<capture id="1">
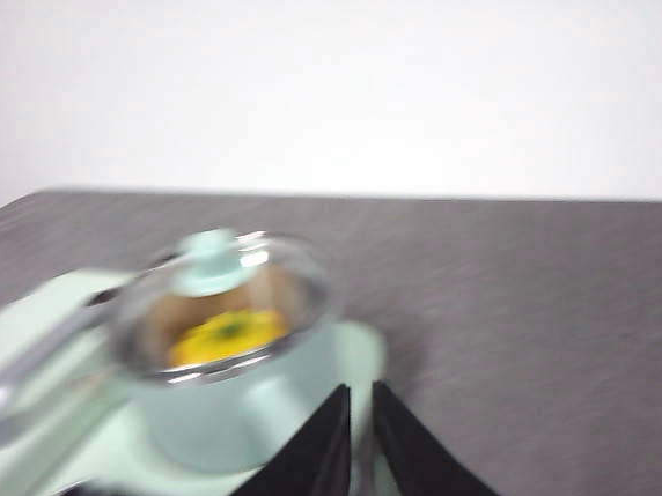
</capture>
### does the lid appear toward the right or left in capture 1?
left

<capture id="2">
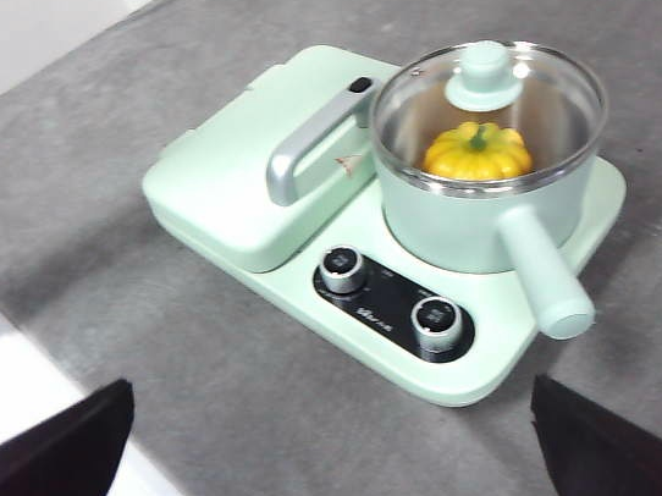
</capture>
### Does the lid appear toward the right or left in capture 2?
right

